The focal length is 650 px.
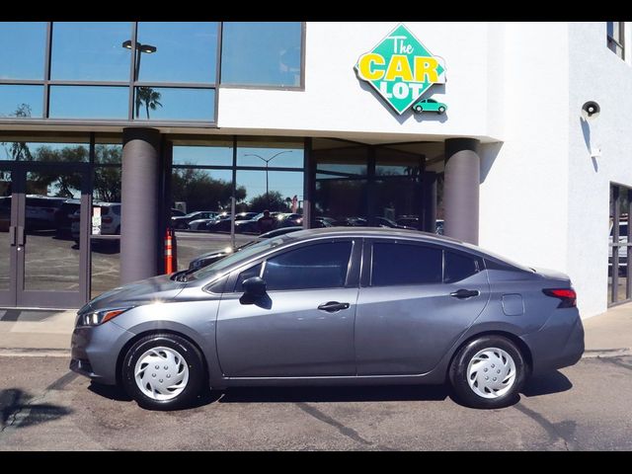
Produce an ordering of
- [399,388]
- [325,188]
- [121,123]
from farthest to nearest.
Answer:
[325,188]
[121,123]
[399,388]

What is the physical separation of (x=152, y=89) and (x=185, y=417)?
605cm

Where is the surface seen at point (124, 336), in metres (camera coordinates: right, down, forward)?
(-1.60, 0.83, 5.43)

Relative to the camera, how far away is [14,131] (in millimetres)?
10336

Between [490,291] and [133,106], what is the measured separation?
6.40 metres

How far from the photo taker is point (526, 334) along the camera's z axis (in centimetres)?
570

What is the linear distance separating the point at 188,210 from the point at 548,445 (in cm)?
719

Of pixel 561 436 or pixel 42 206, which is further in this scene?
pixel 42 206

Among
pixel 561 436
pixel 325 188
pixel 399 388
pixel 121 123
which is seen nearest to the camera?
pixel 561 436

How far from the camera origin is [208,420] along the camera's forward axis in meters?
5.29

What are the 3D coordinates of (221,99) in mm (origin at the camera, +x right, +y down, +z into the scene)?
(-1431, -2091, 9836)

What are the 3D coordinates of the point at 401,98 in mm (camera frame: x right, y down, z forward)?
(1294, -2102, 9820)

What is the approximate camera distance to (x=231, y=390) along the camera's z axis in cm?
617

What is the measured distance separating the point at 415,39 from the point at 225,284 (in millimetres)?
5971

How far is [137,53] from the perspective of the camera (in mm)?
9898

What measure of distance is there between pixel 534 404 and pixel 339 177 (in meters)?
6.60

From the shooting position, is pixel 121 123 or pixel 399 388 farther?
pixel 121 123

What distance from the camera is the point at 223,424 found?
205 inches

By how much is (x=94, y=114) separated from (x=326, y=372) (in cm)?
617

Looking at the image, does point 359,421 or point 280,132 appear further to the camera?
point 280,132

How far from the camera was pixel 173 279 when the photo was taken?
6.20m

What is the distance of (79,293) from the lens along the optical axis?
10406mm

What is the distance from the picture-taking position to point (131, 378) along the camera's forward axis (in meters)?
5.44
